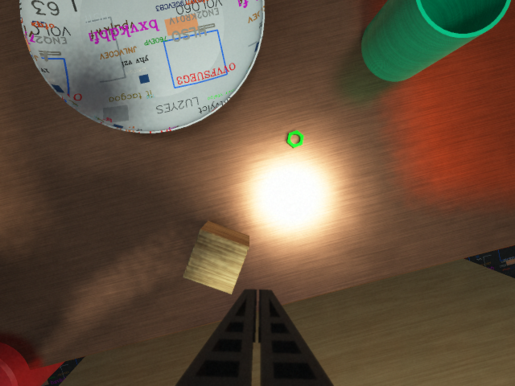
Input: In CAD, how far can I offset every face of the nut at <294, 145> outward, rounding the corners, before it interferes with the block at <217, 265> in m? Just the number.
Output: 0.11
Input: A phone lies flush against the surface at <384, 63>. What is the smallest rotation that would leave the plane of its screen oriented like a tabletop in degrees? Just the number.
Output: 90
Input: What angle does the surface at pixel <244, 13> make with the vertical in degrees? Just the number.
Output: 66
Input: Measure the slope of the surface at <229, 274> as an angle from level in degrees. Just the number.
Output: 0
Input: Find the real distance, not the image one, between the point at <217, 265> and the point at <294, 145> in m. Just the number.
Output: 0.14
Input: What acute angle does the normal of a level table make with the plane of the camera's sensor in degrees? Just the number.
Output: 86
